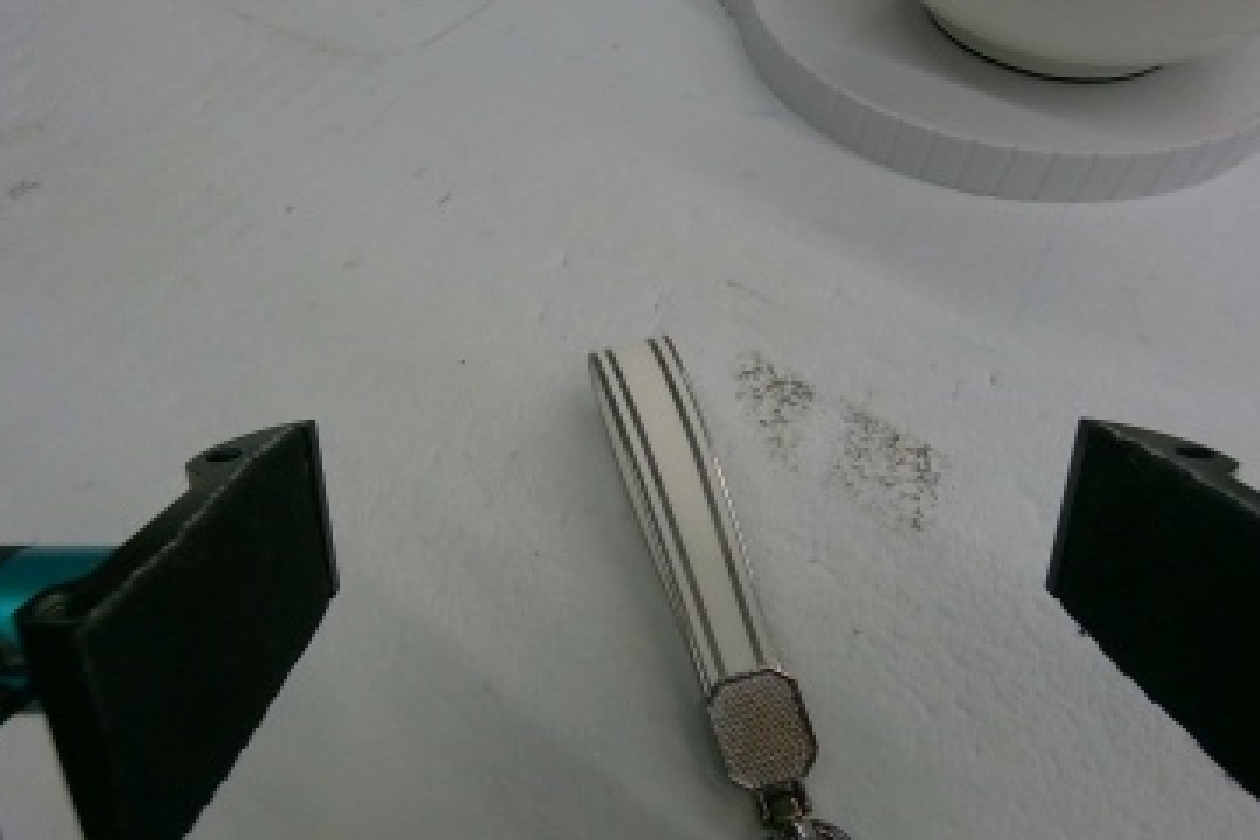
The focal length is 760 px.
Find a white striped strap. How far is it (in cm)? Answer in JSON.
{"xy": [673, 488], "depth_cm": 14.1}
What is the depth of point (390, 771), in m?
0.130
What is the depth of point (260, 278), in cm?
19.8
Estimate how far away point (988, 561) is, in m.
0.148
